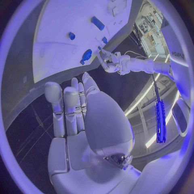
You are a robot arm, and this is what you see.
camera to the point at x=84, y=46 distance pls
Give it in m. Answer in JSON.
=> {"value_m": 0.195}
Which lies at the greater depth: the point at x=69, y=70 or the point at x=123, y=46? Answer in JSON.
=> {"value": "point at x=123, y=46"}
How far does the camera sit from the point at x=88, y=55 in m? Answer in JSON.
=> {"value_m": 0.256}
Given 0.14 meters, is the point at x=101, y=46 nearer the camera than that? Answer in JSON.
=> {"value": false}
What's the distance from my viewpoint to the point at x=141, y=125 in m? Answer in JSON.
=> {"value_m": 1.795}
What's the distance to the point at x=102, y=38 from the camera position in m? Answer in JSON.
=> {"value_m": 0.219}
